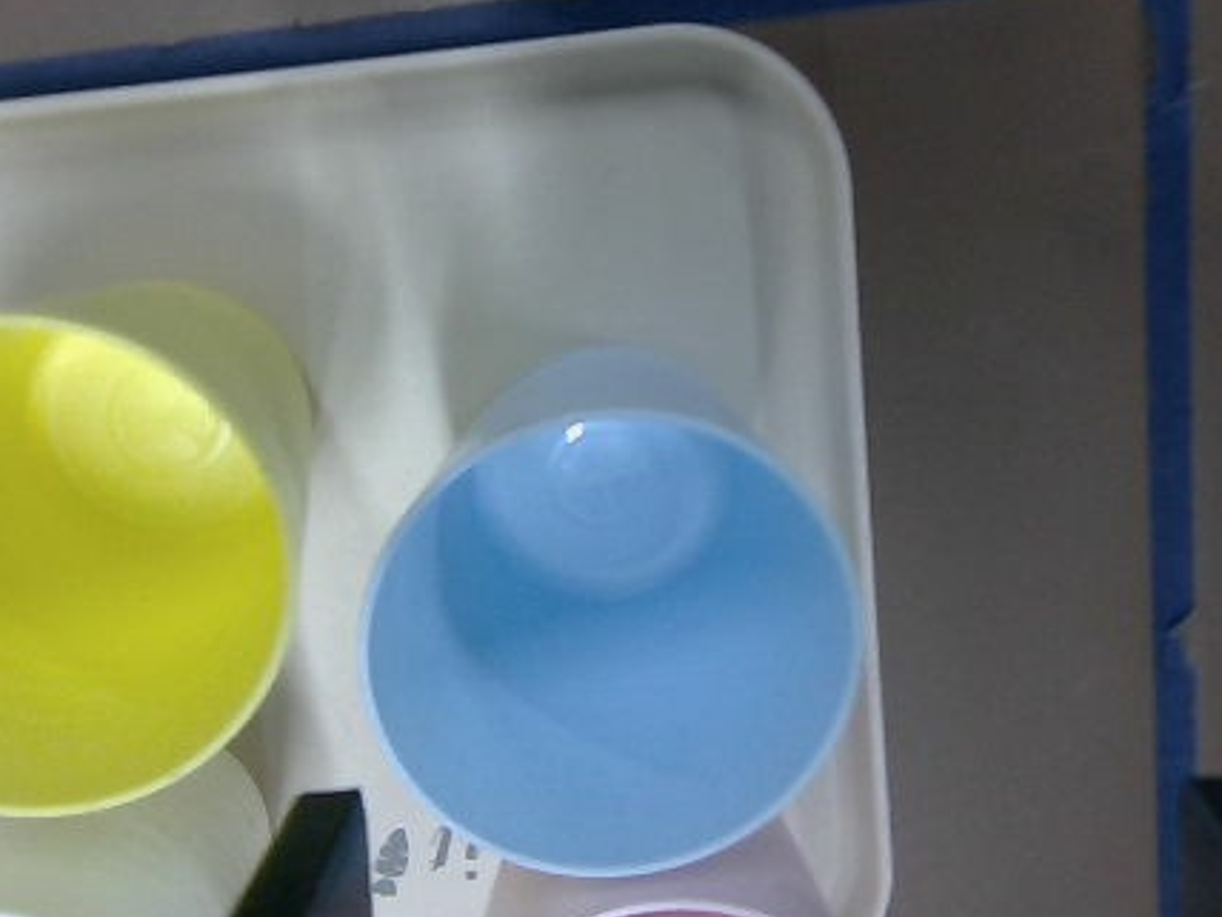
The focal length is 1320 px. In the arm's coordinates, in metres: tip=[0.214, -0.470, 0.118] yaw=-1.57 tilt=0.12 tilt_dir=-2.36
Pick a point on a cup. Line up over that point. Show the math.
Cup: at (21, 532)
Spot straight below the gripper: (677, 499)
Error right in the image ≈ -0.122 m
Error up in the image ≈ 0.008 m (as if seen from straight overhead; perspective puts the point's pixel below the landing spot)
Image right, in the arm's axes = (cos(yaw), sin(yaw)) = (cos(-1.57), sin(-1.57)) = (0.001, -1.000)
Image up, in the arm's axes = (-sin(yaw), cos(yaw)) = (1.000, 0.001)
Move = error right · image right + error up · image up = -0.122 · (0.001, -1.000) + 0.008 · (1.000, 0.001) = (0.008, 0.122) m
Target = tip + move = (0.214, -0.470) + (0.008, 0.122) = (0.222, -0.348) m
Distance to move = √(0.008² + 0.122²) = 0.122 m
Lined up already (within 0.02 m)? 0.122 ≥ 0.02, so no
